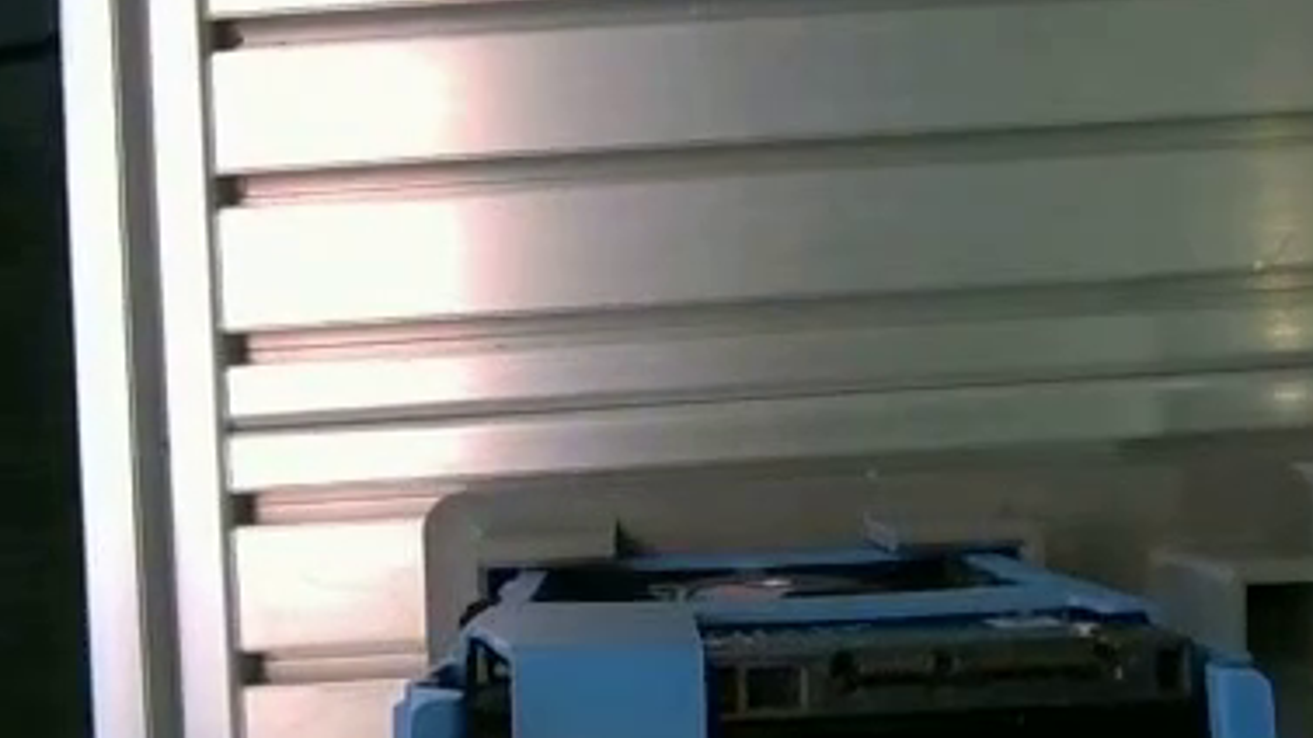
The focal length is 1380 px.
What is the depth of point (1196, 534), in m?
0.338
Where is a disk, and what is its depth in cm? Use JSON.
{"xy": [827, 697], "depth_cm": 18.8}
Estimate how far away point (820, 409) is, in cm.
34.4
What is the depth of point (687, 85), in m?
0.346
